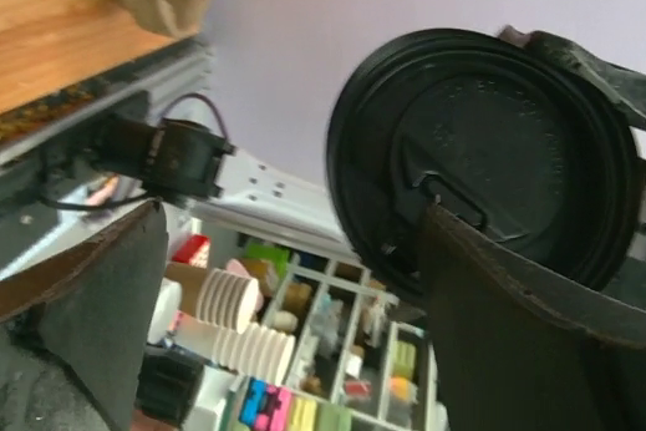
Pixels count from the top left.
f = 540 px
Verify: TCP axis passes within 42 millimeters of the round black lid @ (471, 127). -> No
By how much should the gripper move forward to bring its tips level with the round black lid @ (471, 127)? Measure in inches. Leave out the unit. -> 1.5
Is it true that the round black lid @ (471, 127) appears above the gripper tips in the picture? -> Yes
